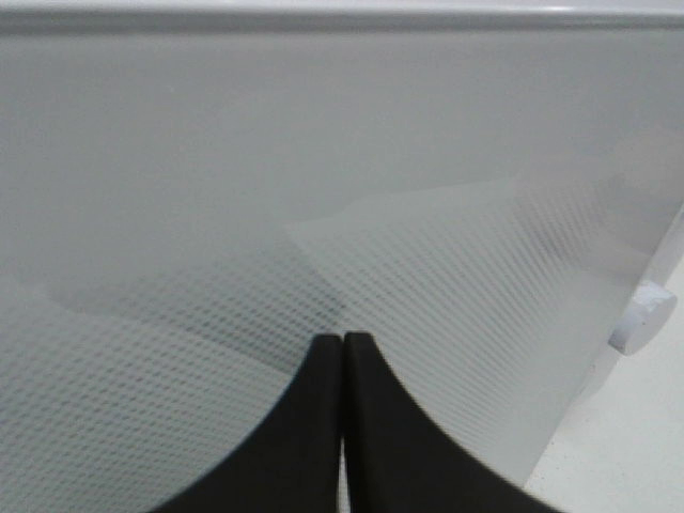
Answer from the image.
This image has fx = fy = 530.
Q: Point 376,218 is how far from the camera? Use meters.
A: about 0.117 metres
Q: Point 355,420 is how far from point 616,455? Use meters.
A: about 0.304 metres
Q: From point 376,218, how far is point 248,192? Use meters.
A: about 0.032 metres
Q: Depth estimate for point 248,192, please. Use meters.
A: about 0.097 metres
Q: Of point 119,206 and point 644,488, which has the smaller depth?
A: point 119,206
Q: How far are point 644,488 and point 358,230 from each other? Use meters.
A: about 0.294 metres
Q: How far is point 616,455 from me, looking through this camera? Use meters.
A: about 0.322 metres
